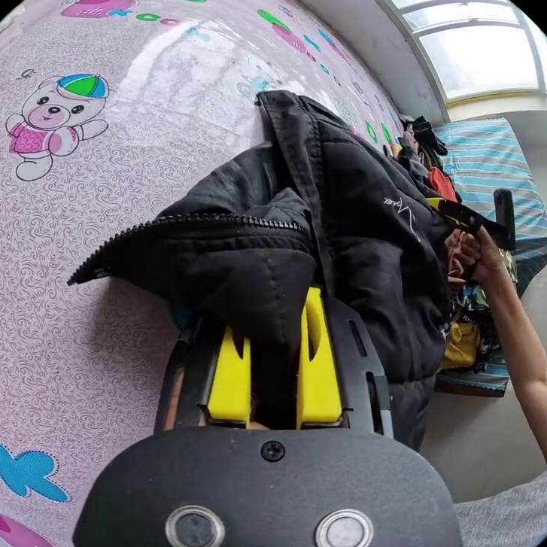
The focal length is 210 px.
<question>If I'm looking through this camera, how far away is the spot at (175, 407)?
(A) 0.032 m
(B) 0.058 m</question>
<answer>(B) 0.058 m</answer>
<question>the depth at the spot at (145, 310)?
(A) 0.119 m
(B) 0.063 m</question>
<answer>(A) 0.119 m</answer>
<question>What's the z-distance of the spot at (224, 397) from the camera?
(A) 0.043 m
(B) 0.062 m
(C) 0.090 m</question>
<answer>(B) 0.062 m</answer>
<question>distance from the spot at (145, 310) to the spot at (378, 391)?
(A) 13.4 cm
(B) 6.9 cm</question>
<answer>(A) 13.4 cm</answer>
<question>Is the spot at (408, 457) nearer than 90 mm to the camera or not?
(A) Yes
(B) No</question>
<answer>(A) Yes</answer>
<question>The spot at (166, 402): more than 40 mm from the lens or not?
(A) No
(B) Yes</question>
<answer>(B) Yes</answer>
